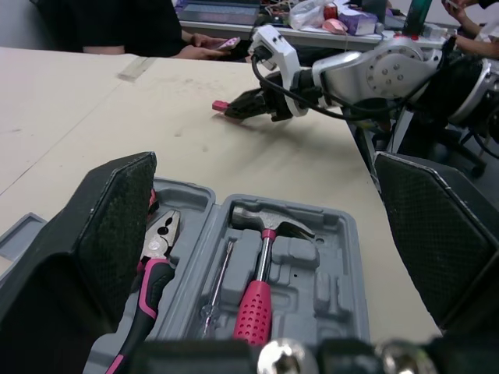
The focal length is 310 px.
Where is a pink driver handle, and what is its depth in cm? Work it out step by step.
Pixel: (253, 321)
Opposite edges: (239, 309), (270, 316)
Apparent span = √((270 - 239)² + (316 - 309)²) = 32 px
True span ≈ 2.0 cm
Depth = focal length · true span / apparent span = 310 · 2.0 / 32 = 19.4 cm
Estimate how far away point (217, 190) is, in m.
0.322
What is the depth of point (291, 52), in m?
0.380
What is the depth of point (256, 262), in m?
0.230
